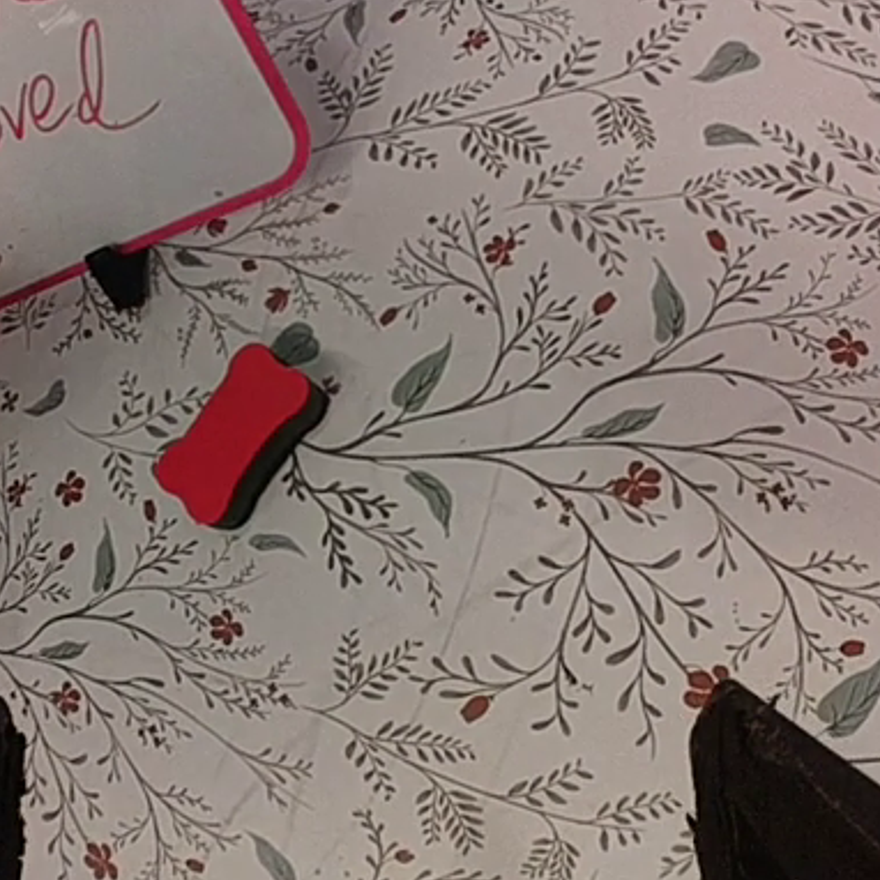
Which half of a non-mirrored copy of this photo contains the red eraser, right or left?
left
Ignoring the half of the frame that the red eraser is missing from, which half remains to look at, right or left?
left
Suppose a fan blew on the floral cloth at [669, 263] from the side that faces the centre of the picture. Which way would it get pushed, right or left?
right
